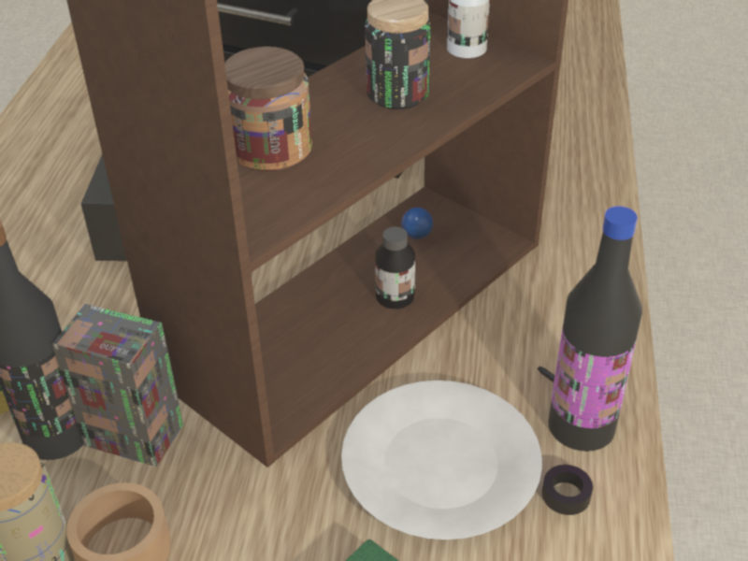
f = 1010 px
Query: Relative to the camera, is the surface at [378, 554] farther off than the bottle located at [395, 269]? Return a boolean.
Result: false
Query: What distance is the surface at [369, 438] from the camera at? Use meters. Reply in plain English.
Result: The camera depth at the surface at [369, 438] is 1.120 m.
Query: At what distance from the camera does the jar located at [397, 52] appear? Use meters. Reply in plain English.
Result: From the viewpoint of this photo, the jar located at [397, 52] is 1.060 m away.
